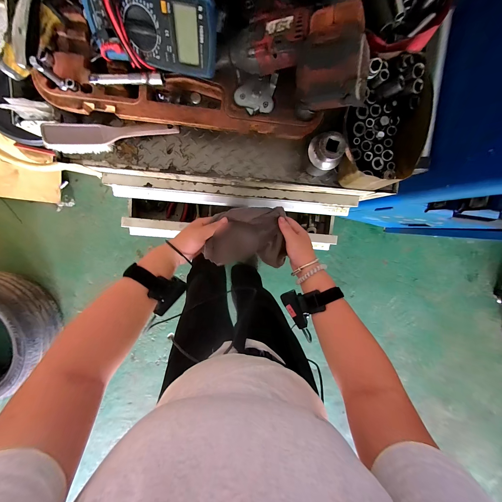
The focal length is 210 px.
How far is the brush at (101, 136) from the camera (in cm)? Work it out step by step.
Edges: (41, 133), (177, 133)
Physical size parallel to the image plane: about 25.1 cm
Size in the image = 177 - 41 = 136 px
Depth = focal length * physical size / size in the image = 210 * 25.1 / 136 = 38.8 cm
